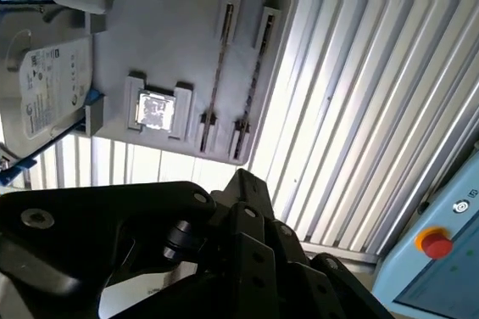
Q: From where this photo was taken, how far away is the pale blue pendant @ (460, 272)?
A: 42cm.
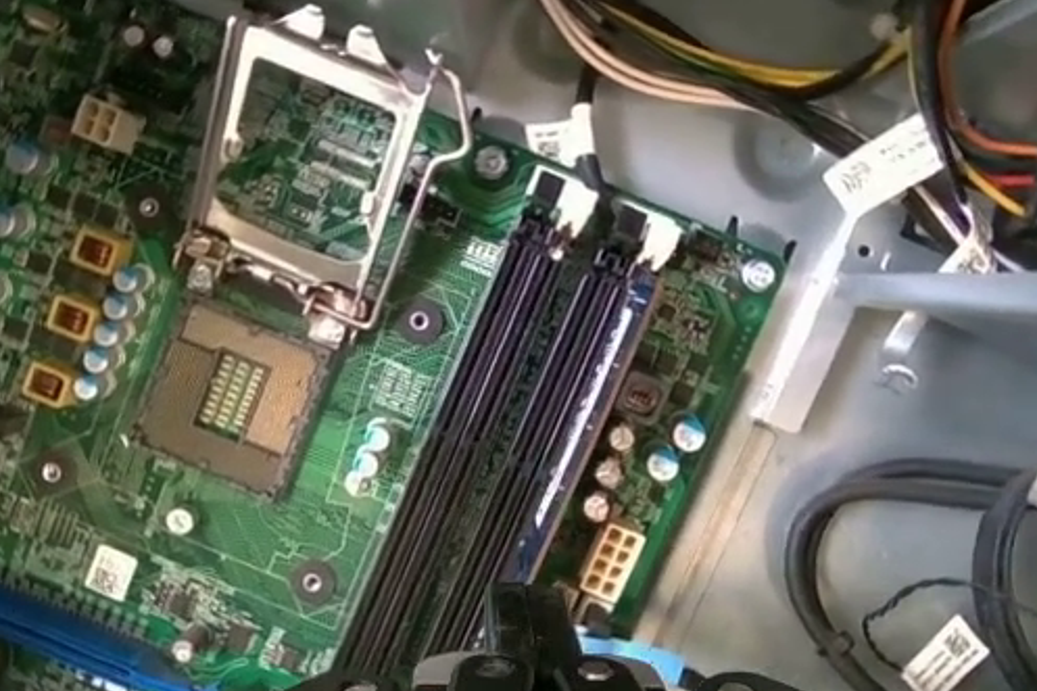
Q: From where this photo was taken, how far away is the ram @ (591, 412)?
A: 18cm.
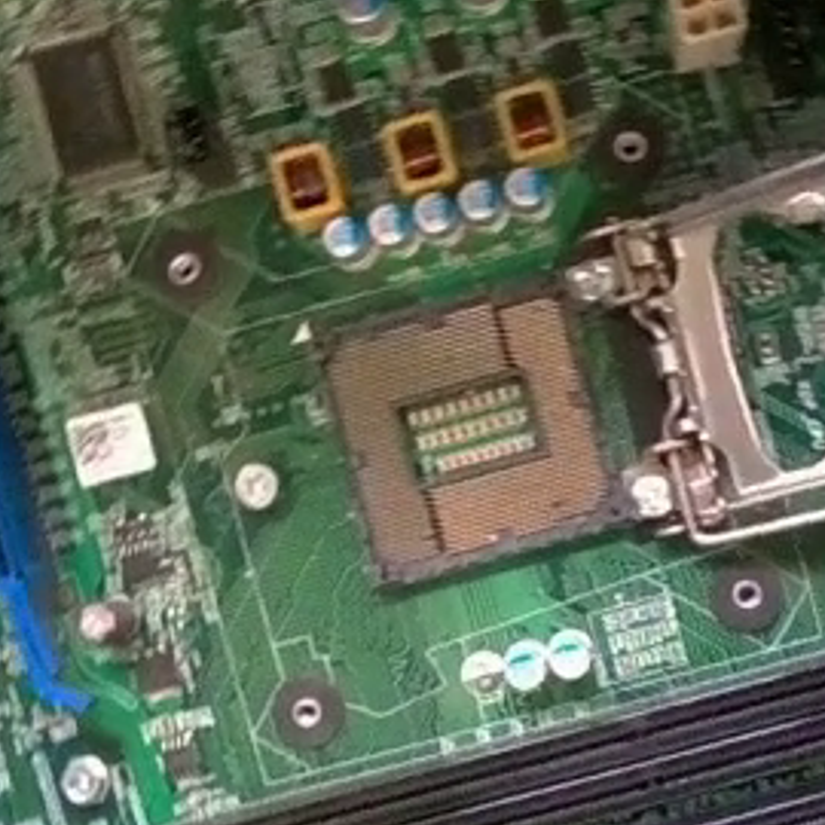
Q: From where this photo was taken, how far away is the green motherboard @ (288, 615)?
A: 20cm.
